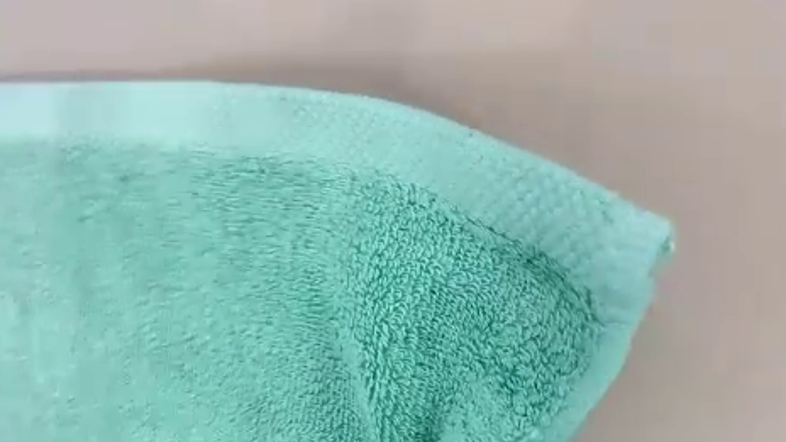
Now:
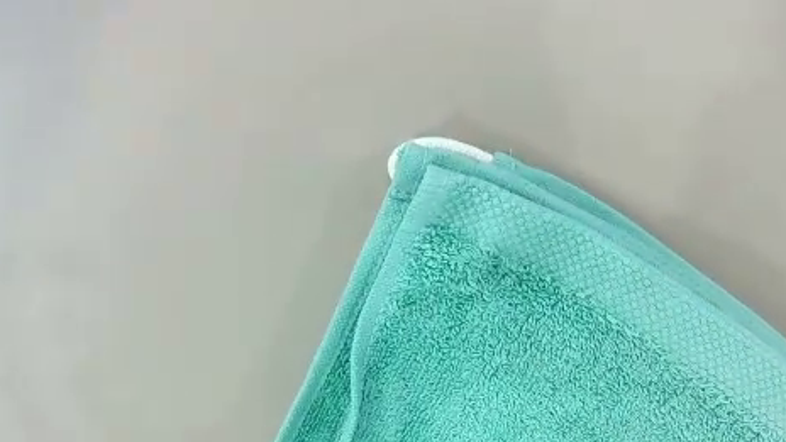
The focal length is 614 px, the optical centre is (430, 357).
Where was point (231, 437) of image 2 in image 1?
out of view
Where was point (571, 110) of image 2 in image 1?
out of view
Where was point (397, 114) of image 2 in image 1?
out of view
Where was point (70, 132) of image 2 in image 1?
out of view
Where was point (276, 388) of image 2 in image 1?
out of view
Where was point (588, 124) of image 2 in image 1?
out of view
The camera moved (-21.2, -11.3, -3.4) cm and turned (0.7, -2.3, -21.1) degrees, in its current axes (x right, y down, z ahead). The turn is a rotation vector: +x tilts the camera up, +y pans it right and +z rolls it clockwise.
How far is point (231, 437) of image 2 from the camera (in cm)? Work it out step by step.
In image 1: out of view, so can't triangulate
Estimated depth ≈ 24.2 cm
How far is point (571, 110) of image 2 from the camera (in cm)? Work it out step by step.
In image 1: out of view, so can't triangulate
Estimated depth ≈ 17.7 cm
